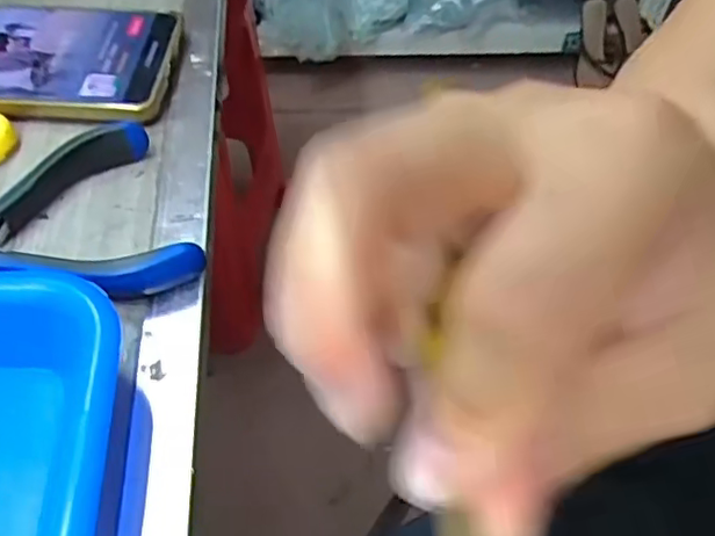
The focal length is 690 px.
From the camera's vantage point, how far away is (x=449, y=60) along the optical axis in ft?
4.835

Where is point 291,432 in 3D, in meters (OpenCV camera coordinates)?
(-0.111, 0.277, 1.142)

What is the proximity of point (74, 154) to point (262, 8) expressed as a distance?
128.0 centimetres

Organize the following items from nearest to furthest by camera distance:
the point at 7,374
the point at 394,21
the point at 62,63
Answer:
the point at 7,374 → the point at 62,63 → the point at 394,21

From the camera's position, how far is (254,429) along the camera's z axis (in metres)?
1.123

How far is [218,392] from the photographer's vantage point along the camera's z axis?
3.575ft

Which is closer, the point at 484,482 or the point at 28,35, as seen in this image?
the point at 484,482

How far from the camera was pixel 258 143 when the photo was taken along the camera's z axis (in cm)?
121.7

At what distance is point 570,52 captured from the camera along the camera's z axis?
1510mm

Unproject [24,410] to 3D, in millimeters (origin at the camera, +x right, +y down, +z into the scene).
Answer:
(-100, 43, 198)

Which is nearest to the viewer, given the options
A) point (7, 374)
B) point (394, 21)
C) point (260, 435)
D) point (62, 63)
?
point (7, 374)

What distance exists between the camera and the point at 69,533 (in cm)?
18.2

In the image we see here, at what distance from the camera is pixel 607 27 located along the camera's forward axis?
143.4 cm

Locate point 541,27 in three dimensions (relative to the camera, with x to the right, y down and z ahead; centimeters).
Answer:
(37.2, -48.9, 147.1)

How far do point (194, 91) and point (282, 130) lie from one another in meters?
1.115

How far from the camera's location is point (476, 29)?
4.822ft

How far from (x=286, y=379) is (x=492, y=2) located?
34.52 inches

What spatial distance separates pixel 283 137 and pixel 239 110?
28.2 cm

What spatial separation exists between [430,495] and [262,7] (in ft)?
4.796

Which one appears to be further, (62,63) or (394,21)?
(394,21)

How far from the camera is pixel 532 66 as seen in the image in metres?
1.508

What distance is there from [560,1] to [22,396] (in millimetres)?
1443

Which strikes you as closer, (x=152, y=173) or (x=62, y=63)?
(x=152, y=173)
